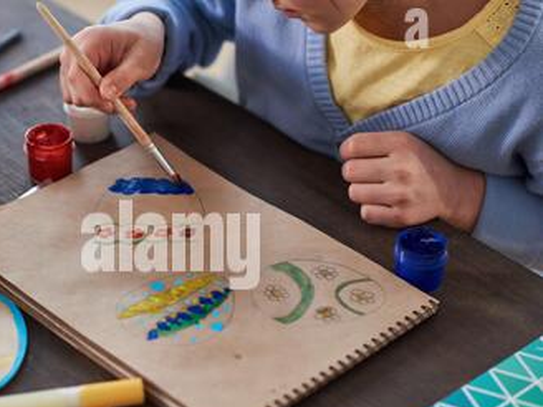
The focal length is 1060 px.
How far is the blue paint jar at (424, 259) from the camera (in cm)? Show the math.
Edges: (424, 226), (425, 292)
Real size ≈ 5.5 cm
Apparent size = √((425 − 424)² + (292 − 226)²) = 66 px
Distance from the camera = focal length × real size / apparent size = 1060 × 5.5 / 66 = 88.3 cm
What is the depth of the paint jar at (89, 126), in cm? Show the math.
Edges: (66, 123), (110, 123)
Real size ≈ 4.3 cm
Apparent size = 110 − 66 = 44 px
Distance from the camera = focal length × real size / apparent size = 1060 × 4.3 / 44 = 103.6 cm
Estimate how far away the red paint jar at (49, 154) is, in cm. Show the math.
Edges: (48, 122), (48, 182)
Real size ≈ 5.6 cm
Apparent size = 182 − 122 = 60 px
Distance from the camera = focal length × real size / apparent size = 1060 × 5.6 / 60 = 98.9 cm
